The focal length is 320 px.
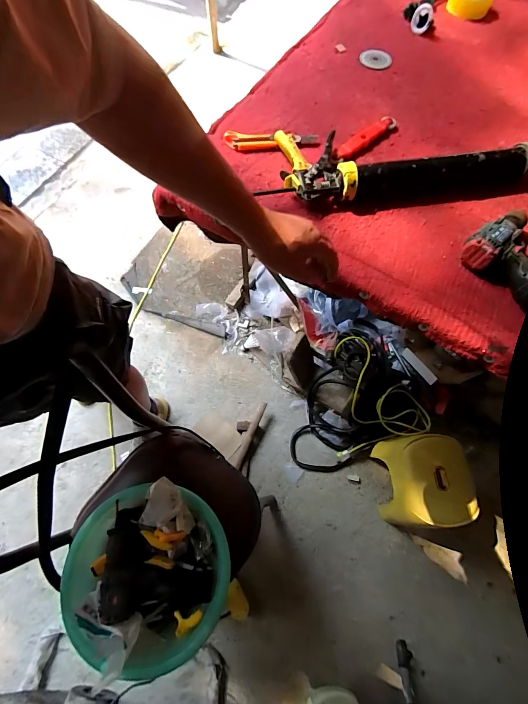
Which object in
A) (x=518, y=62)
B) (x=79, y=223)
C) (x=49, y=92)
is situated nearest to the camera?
(x=49, y=92)

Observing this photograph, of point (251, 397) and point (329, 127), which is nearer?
point (329, 127)

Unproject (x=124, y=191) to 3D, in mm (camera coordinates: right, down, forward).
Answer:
(-736, -849, 1680)

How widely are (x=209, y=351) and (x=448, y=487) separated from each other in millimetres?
998

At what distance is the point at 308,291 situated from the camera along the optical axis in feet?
4.35

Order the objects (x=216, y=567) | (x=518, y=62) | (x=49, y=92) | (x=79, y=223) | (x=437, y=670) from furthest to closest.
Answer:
(x=79, y=223) > (x=437, y=670) > (x=518, y=62) > (x=216, y=567) > (x=49, y=92)

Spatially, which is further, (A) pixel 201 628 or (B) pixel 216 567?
(B) pixel 216 567

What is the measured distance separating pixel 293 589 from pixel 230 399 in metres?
0.70

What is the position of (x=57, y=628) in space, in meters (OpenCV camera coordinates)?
(-0.653, 0.874, 1.005)

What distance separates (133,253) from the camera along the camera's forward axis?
1541 mm

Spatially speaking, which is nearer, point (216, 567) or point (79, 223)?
point (216, 567)

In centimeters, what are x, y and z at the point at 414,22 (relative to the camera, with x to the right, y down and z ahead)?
(39.3, -86.1, 83.1)

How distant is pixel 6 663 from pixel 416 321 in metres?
1.53

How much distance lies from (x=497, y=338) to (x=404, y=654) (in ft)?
3.67

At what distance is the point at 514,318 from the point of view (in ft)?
1.78

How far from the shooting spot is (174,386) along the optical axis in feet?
4.28

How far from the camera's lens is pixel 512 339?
52.6 cm

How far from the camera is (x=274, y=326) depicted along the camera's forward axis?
54.42 inches

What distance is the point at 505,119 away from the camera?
717 mm

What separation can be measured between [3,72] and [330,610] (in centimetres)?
136.4

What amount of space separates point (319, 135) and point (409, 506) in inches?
41.96

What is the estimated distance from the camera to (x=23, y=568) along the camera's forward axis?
3.538 ft

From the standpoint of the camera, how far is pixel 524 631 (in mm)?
1055
